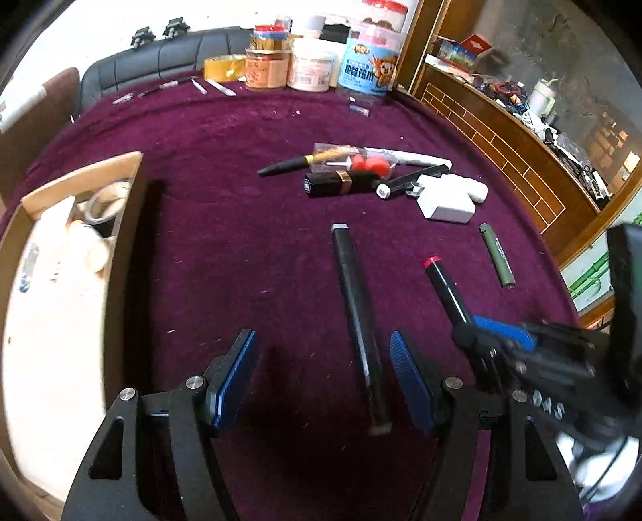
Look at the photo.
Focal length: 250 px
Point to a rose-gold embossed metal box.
rose-gold embossed metal box not visible

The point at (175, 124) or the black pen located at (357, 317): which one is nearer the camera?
the black pen located at (357, 317)

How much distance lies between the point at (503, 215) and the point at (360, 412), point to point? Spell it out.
thirty-three centimetres

